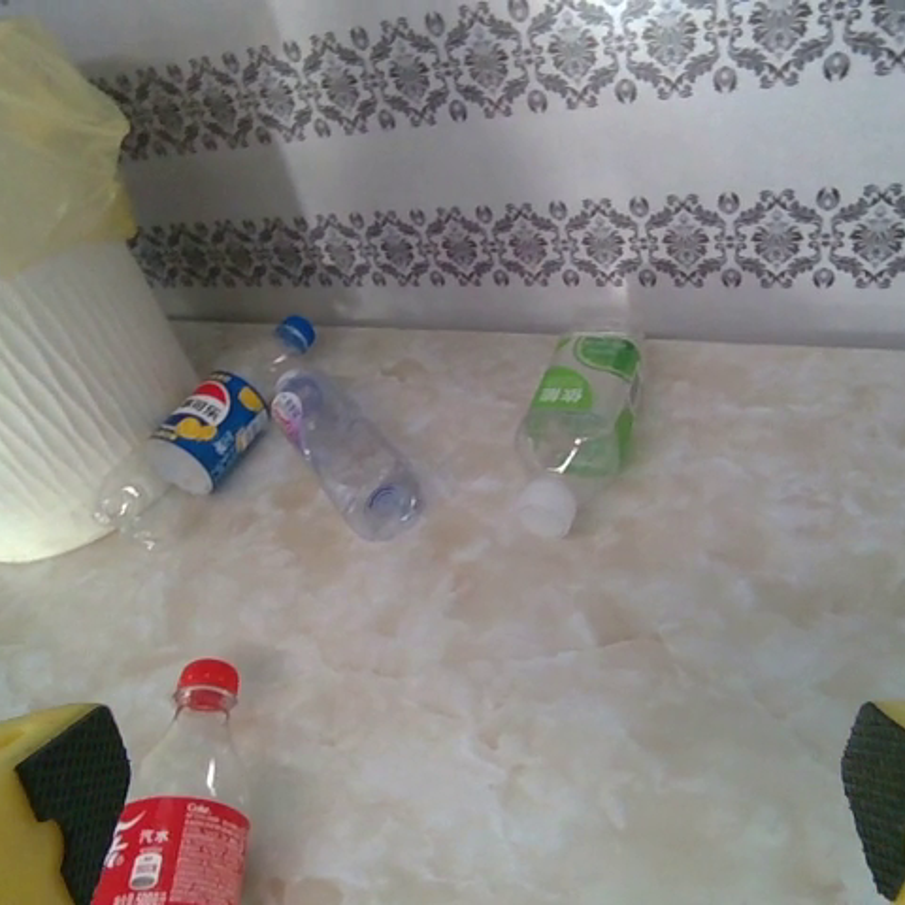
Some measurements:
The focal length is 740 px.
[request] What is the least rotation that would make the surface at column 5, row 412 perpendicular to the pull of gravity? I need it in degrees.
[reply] 86
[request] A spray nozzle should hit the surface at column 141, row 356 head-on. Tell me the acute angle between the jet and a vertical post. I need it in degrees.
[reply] 86
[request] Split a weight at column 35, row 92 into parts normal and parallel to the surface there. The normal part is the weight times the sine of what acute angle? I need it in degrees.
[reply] 36
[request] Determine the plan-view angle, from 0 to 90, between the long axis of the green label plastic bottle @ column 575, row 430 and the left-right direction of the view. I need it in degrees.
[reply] 65
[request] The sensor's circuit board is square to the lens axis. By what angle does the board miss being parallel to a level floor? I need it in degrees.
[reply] 50
